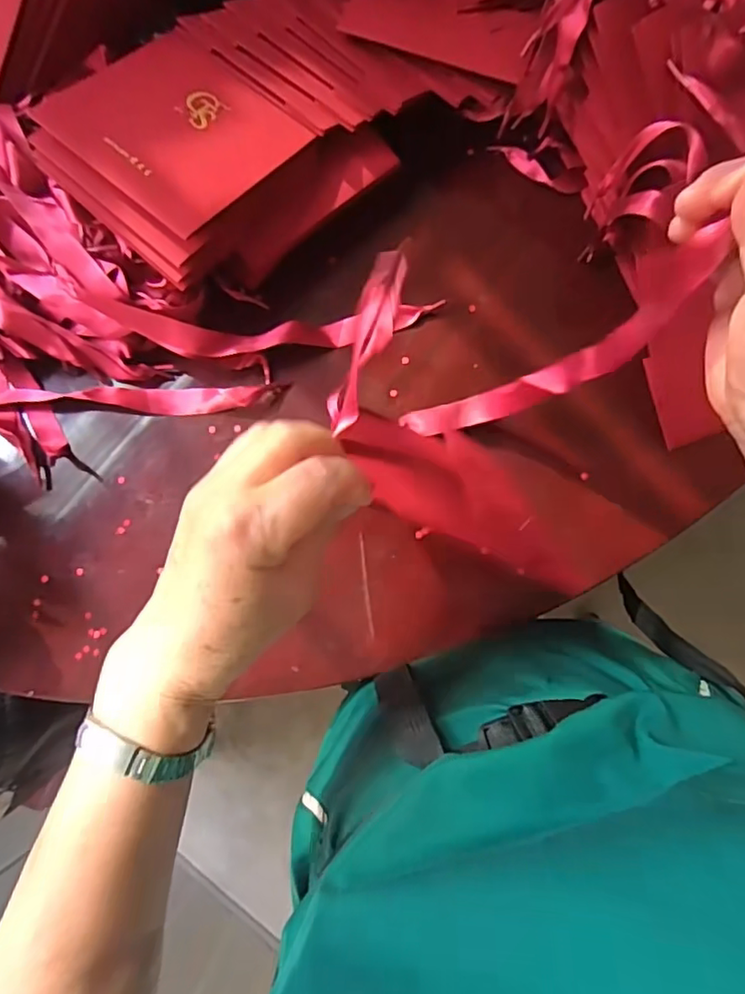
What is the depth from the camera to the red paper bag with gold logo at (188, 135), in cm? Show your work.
Edge pixels: (31, 110), (312, 137)
Actual size parallel to the image plane ~ 19.7 cm
Size in the image = sqrt((312 - 31)**2 + (137 - 110)**2) = 282 px
Focal length ~ 570 px
Distance = focal length * actual size / size in the image = 570 * 19.7 / 282 = 39.8 cm
